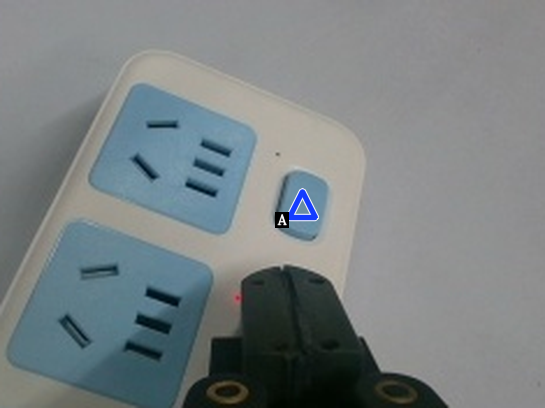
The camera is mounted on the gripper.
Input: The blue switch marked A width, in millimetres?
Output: 12
